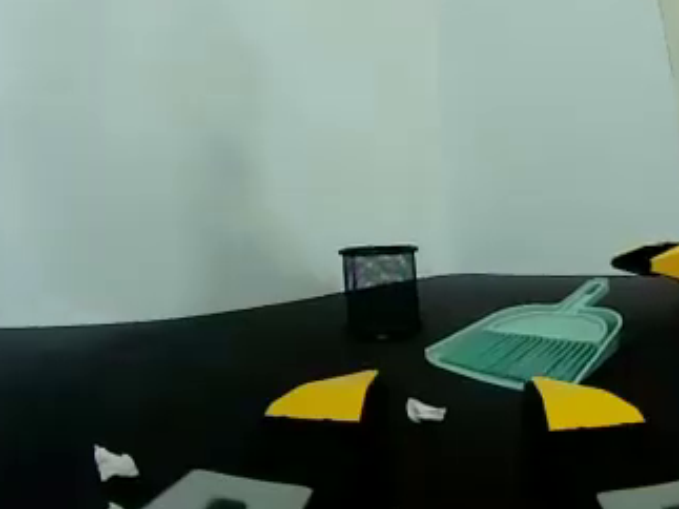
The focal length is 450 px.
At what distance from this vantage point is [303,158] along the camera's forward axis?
0.73 meters

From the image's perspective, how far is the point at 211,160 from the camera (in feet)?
2.09

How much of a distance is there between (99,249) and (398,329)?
1.328ft

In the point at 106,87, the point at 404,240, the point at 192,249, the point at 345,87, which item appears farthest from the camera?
the point at 404,240

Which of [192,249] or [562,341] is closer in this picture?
[562,341]

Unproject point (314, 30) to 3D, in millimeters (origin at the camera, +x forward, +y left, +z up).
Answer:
(720, 61, 389)

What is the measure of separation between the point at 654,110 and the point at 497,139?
33.2 centimetres

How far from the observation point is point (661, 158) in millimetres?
581

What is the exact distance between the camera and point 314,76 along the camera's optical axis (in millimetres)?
729

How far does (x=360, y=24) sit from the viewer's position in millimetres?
778

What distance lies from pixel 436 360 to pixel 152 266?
1.370 feet

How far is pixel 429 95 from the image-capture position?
90.2 cm

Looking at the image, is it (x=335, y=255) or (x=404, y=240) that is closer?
(x=335, y=255)

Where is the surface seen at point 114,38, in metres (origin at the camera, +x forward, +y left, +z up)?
(0.522, 0.341, 0.275)

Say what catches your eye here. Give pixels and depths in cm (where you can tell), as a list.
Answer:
- black table [22, 381]
- green dustpan [532, 335]: 35.1 cm
- black mesh cup [381, 289]

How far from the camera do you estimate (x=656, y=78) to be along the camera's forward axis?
0.56m

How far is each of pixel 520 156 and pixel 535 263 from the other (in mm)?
216

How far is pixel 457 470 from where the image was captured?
0.645 feet
